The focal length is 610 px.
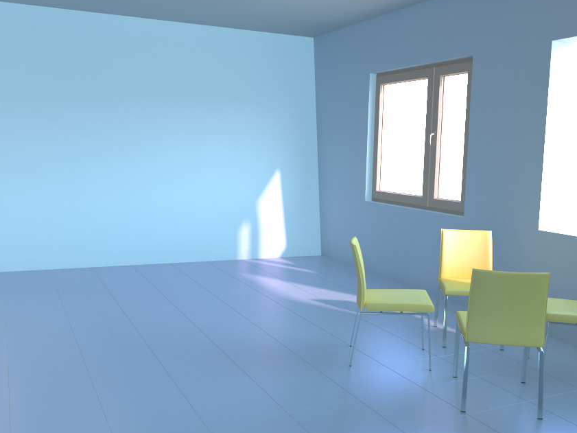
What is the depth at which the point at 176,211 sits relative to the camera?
6.36 m

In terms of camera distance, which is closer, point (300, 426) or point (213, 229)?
point (300, 426)

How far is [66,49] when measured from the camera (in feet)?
19.5

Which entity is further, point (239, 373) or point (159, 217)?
point (159, 217)

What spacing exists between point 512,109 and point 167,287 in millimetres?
3156

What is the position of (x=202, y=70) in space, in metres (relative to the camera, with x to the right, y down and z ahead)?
(-0.92, -1.55, 6.50)

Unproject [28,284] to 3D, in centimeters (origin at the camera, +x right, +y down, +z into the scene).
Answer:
(-225, 59, 533)

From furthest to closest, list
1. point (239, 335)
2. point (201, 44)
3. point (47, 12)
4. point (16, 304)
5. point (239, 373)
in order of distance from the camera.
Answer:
point (201, 44) → point (47, 12) → point (16, 304) → point (239, 335) → point (239, 373)

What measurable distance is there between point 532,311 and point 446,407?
0.63m

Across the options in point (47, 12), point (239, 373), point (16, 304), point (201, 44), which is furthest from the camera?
point (201, 44)

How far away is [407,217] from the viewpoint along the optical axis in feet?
18.1

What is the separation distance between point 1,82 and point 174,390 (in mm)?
3937

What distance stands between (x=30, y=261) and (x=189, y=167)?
180 cm

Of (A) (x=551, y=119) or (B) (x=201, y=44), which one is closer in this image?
(A) (x=551, y=119)

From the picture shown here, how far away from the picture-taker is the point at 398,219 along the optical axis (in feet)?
18.4

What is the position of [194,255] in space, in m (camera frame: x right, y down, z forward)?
(-1.00, 0.42, 6.49)

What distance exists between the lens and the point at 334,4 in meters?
5.41

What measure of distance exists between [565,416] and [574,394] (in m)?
0.32

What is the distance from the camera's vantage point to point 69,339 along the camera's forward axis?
152 inches

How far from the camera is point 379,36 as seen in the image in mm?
5840

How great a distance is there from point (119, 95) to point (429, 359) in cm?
420

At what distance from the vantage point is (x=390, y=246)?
5755 millimetres

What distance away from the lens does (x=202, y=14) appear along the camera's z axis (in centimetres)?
600
